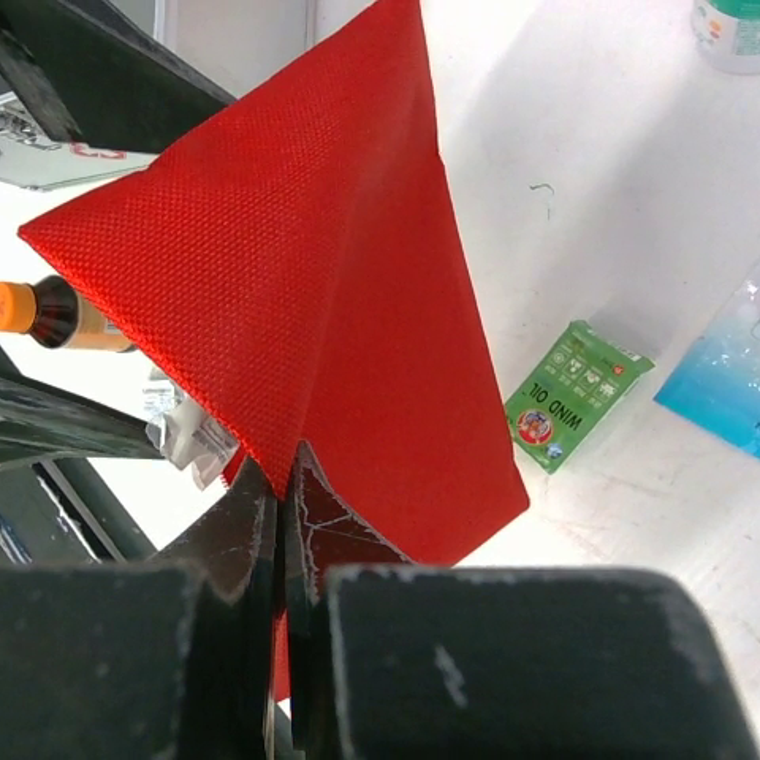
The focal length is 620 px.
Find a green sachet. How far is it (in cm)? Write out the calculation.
Location: (585, 372)
Edges: (540, 361), (601, 418)
Size in the image = √((601 − 540)² + (418 − 361)²) = 83 px
Actual size ≈ 3.3 cm
Distance from the camera = focal length × actual size / size in the image = 620 × 3.3 / 83 = 24.7 cm
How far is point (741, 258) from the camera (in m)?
0.239
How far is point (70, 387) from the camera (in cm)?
45.9
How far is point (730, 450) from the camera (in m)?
0.240
